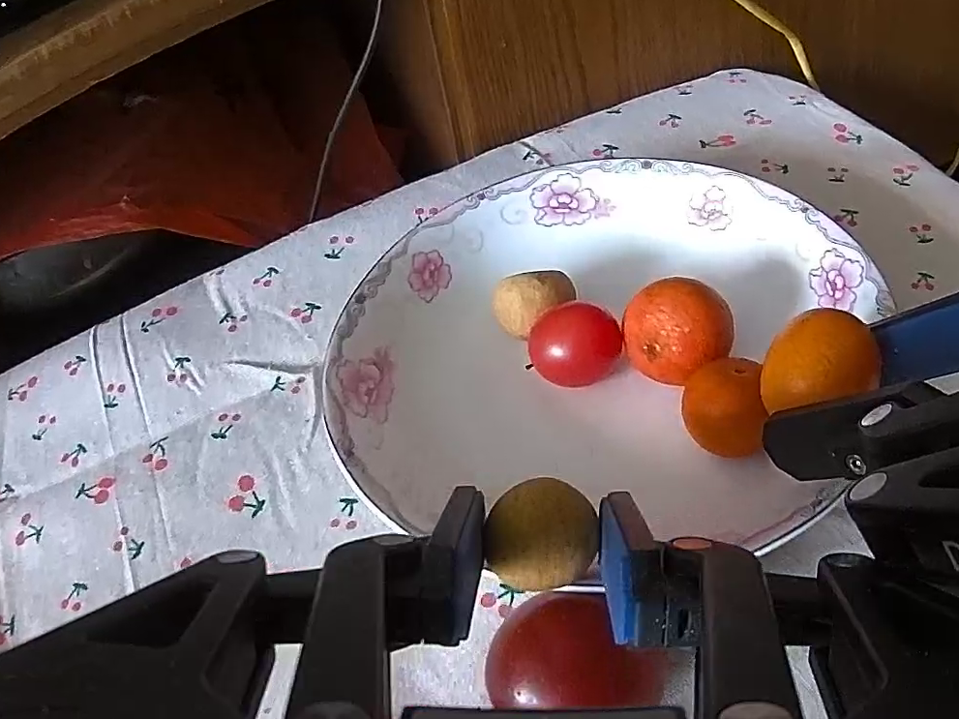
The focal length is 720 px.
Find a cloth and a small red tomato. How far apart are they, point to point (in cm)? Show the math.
Cloth: at (168, 437), depth ≈ 25.1 cm
Small red tomato: at (577, 342), depth ≈ 22.7 cm
Offset in the image plane ≈ 16.0 cm
Depth offset = 25.1 - 22.7 = 2.4 cm
Straight-line distance = √(offset in the image plane² + depth offset²) = √(16.0² + 2.4²) = 16.2 cm
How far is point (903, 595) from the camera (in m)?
0.081
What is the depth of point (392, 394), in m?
0.236
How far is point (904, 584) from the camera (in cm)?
8.4
